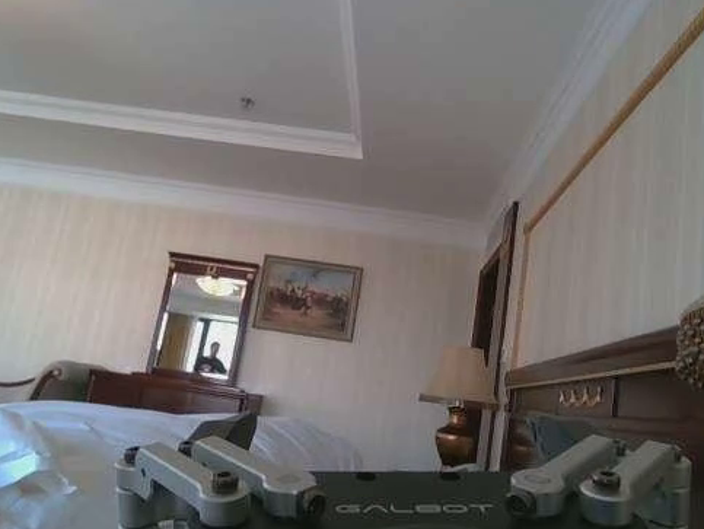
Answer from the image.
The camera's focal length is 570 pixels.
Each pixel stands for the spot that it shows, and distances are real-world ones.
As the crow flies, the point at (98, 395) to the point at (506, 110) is 3.24 meters.
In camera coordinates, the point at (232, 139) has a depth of 3.81 meters.
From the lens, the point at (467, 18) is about 2.30 meters away.
